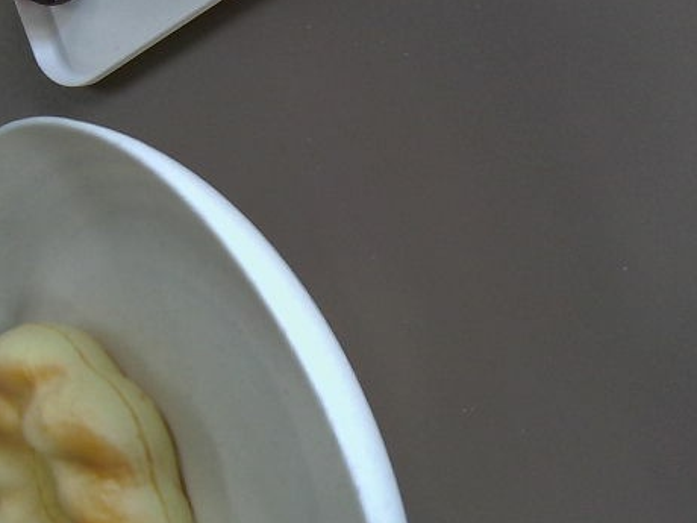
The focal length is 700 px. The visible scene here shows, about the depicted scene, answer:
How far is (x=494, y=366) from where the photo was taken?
0.354 meters

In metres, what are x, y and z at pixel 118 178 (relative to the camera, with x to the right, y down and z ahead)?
(-0.061, -0.022, 0.185)

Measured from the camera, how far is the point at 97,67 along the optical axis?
418 millimetres

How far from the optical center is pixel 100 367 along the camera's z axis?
8.32 inches

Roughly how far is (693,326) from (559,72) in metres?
0.132

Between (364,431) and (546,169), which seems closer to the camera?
(364,431)

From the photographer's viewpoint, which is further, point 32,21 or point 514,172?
point 32,21

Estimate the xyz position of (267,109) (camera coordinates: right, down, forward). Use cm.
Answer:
(-4.5, -8.5, 38.8)

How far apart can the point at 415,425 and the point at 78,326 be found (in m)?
0.202

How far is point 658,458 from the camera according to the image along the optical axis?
330 mm

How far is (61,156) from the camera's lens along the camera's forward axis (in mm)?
194

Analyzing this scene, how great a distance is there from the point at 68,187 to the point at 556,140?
0.748 ft

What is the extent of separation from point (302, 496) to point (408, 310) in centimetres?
20.0

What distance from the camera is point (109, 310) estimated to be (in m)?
0.213

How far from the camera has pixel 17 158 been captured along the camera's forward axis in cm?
20.2

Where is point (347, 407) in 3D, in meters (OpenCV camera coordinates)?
(0.000, 0.029, 0.139)

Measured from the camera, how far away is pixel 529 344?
13.66 inches

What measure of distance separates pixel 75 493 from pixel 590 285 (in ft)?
0.788

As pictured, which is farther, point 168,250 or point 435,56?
point 435,56

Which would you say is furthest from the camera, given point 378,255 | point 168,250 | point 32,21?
point 32,21

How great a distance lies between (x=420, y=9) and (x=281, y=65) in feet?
0.270

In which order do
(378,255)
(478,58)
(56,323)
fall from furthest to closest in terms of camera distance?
1. (378,255)
2. (478,58)
3. (56,323)

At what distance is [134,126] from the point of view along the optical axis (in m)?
0.420
